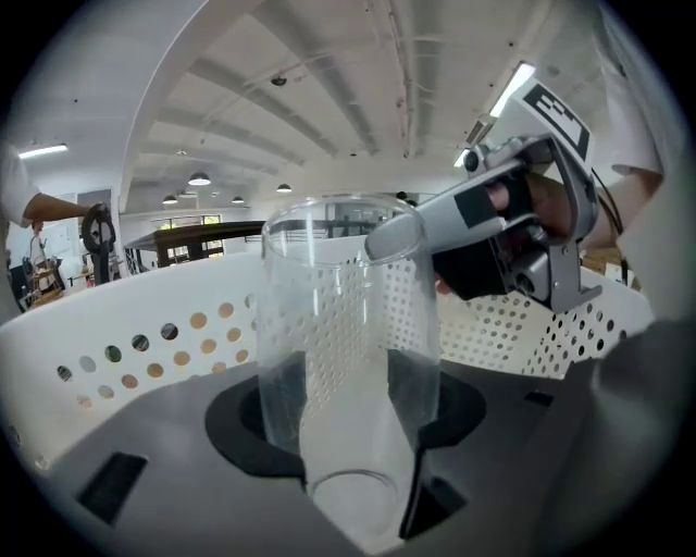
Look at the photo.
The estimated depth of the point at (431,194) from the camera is 481.1 cm.
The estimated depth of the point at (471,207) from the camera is 6.9 cm.
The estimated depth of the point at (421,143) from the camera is 364.1 cm.
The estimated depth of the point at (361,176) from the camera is 513.0 cm.
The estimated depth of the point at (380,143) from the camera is 410.9 cm.
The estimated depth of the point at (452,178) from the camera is 435.8 cm.
